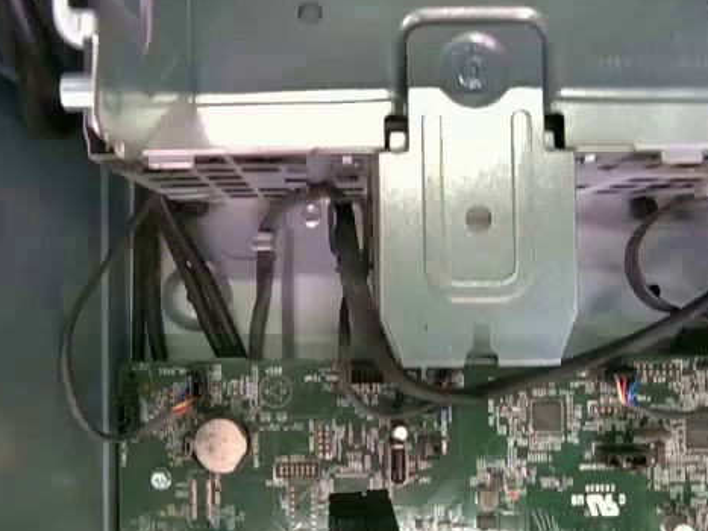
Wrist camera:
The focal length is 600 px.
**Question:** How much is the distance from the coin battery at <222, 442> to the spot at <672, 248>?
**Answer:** ~18.6 cm

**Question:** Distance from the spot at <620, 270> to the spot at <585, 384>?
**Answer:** Estimated: 4.8 cm.

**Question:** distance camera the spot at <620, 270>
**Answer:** Estimated at 24.2 cm.

